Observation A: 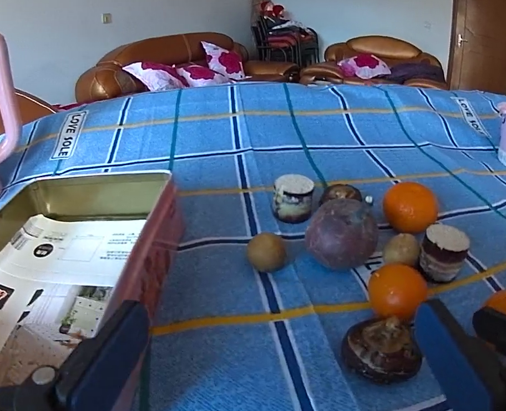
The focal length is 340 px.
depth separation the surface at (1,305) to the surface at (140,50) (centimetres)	227
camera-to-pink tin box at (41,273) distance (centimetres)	22
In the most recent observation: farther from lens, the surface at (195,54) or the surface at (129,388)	surface at (195,54)
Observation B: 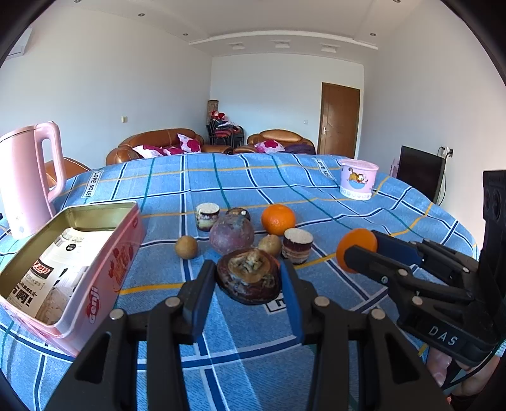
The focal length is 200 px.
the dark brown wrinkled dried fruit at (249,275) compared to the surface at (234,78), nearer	dark brown wrinkled dried fruit at (249,275)
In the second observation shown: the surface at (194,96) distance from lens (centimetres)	343
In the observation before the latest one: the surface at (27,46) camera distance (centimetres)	178
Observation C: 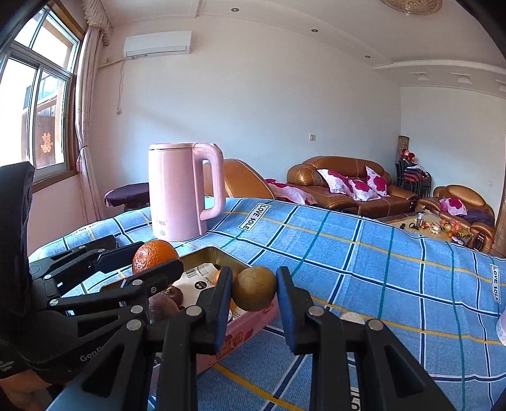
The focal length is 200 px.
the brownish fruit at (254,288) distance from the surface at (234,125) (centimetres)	240
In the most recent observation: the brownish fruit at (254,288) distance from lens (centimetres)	10
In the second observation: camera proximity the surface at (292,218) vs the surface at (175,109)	surface at (292,218)
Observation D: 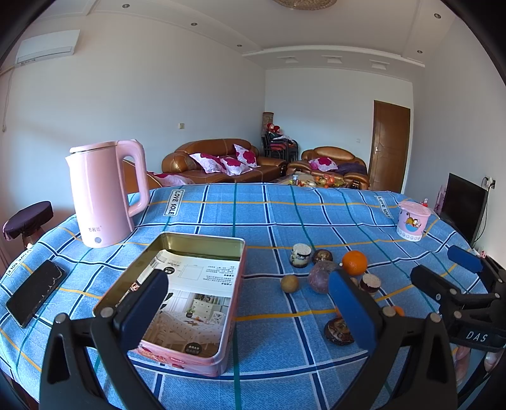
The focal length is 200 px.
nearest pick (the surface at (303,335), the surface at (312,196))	surface at (303,335)
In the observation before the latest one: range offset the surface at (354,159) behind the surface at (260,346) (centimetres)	260
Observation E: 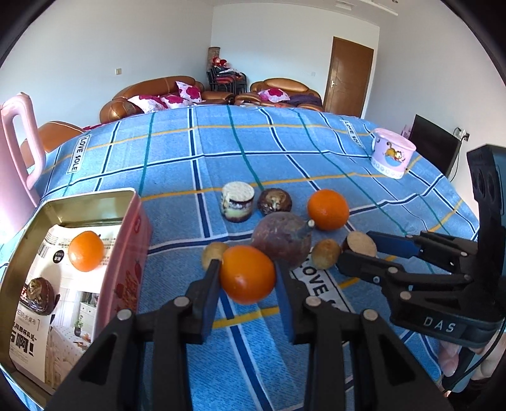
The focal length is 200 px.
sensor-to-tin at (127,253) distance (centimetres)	12
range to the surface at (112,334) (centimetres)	5
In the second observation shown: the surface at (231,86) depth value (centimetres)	378
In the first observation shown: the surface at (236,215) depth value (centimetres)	29
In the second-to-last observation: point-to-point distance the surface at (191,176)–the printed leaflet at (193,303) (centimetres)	204
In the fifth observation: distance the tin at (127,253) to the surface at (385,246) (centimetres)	22
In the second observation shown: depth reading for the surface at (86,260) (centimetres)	18
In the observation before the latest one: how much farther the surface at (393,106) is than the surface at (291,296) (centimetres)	249
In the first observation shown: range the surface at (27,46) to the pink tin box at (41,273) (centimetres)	241
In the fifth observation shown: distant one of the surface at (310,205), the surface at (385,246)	surface at (310,205)
